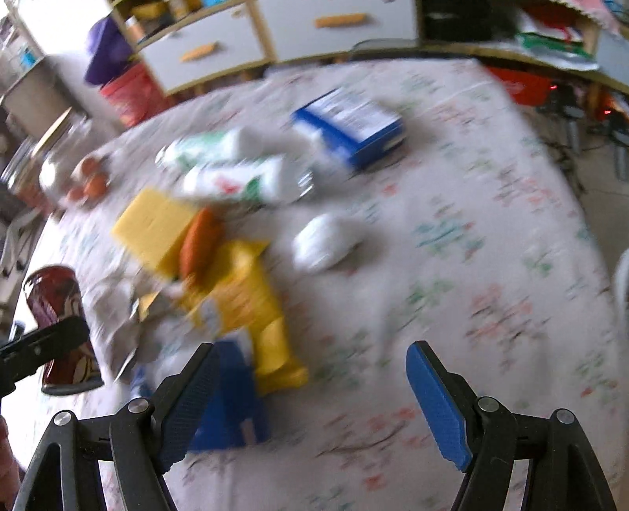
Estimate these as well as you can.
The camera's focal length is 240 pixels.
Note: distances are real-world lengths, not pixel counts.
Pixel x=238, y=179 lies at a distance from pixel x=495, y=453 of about 21 centimetres.
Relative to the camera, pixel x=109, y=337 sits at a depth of 17 centimetres.
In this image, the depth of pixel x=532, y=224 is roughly 15 centimetres.
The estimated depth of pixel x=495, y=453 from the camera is 5 centimetres.
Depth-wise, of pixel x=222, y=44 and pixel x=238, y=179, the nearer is pixel x=238, y=179.
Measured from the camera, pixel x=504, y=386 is 12 centimetres away.
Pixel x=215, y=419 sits 13 centimetres from the camera.
